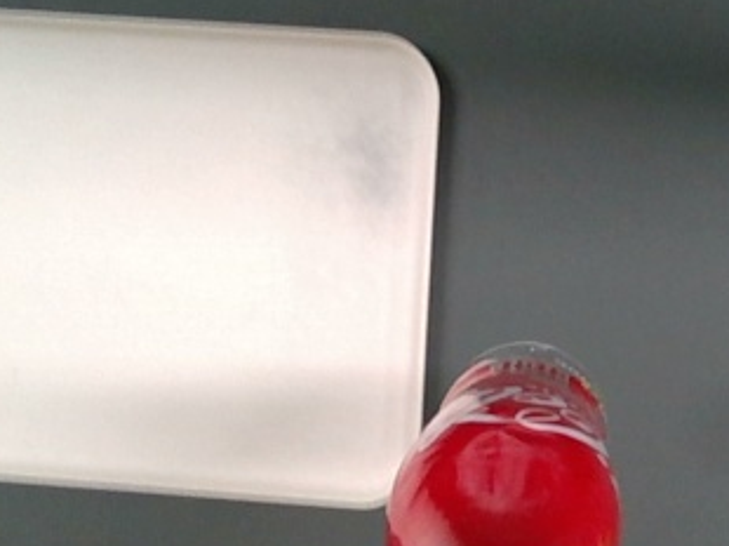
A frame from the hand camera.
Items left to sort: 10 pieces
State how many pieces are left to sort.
There are 10 pieces left to sort.
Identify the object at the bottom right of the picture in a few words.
a red and clear plastic bottle
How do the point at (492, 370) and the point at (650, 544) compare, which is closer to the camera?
The point at (492, 370)
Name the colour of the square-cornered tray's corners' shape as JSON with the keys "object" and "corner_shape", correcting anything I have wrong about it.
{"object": "tray", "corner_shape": "rounded, not square"}
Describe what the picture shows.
A pale, round-cornered tray lies on a dark grey surface, with a shiny red object with white lettering beside it.
